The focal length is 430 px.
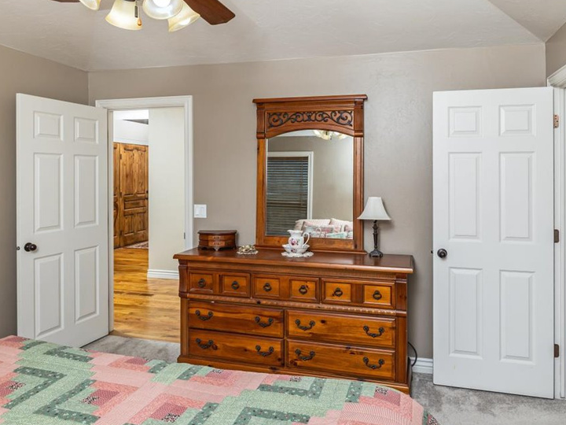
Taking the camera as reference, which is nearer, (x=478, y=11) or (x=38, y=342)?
(x=38, y=342)

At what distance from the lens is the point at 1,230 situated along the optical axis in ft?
10.8

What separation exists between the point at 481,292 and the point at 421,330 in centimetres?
57

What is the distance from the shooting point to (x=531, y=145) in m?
2.64

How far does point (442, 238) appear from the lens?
9.35 feet

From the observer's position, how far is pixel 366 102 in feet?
10.5

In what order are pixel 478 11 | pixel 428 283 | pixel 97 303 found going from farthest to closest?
pixel 97 303 → pixel 428 283 → pixel 478 11

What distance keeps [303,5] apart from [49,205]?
2.40m

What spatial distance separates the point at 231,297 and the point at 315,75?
1810 millimetres

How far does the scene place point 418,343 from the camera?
3.13 metres

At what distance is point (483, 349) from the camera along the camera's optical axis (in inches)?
110

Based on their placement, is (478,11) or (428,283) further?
(428,283)

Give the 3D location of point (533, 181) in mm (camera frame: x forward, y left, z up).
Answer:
(2653, -1622, 201)

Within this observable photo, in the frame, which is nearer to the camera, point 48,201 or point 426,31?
point 426,31

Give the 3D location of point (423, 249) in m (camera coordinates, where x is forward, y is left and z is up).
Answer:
(3.11, -1.05, -0.27)

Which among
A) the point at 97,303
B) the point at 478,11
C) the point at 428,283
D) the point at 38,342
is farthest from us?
the point at 97,303

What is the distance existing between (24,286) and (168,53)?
6.83ft

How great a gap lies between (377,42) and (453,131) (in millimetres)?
861

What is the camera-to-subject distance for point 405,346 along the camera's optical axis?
2659 millimetres

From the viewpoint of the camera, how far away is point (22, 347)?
1.95 metres

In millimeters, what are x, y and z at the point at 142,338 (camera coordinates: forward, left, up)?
(3887, 1248, -1133)

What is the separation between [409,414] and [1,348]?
175 cm

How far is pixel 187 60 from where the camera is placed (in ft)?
11.9
